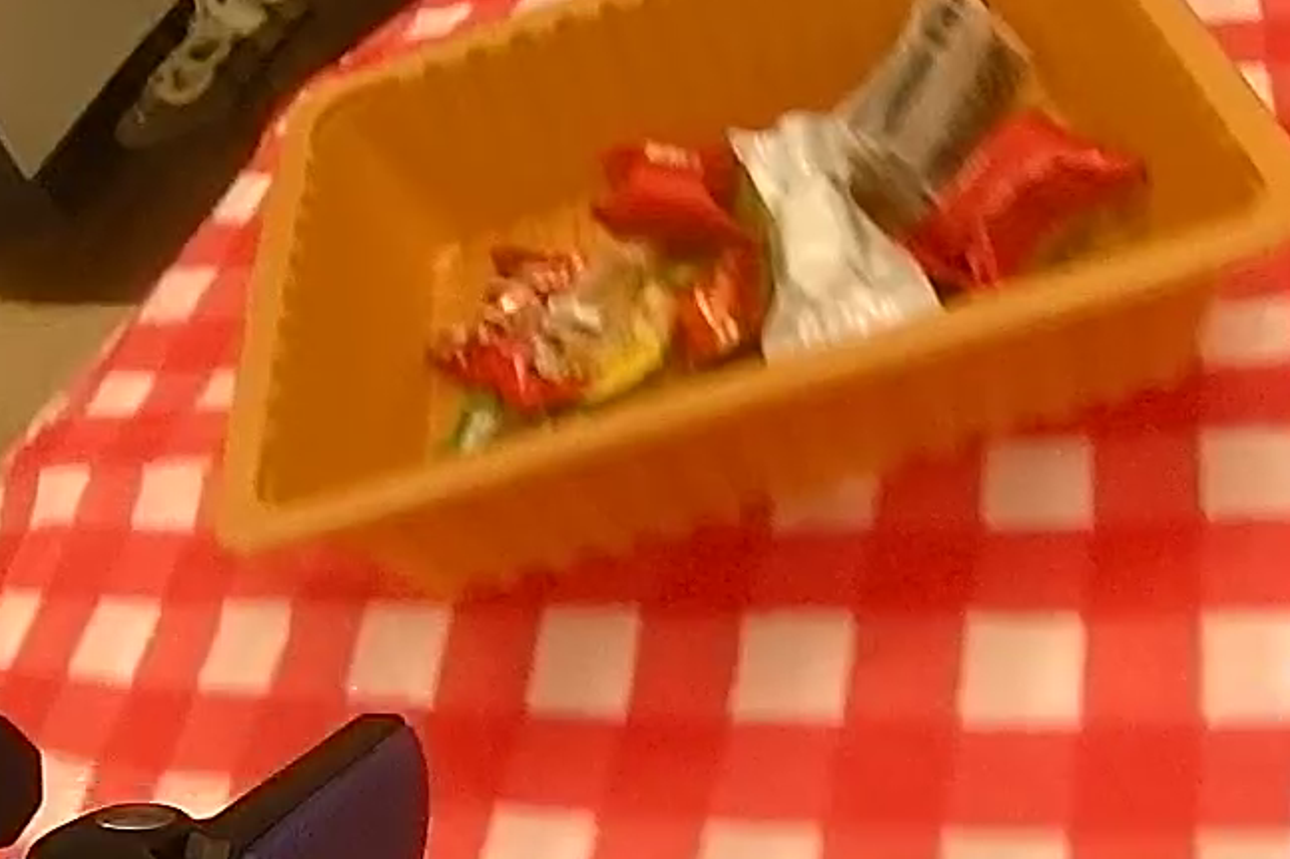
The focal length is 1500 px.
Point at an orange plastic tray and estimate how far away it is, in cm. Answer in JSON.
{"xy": [473, 138], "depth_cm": 49.0}
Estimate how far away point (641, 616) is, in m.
0.377
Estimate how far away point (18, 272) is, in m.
2.055
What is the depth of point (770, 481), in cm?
38.1
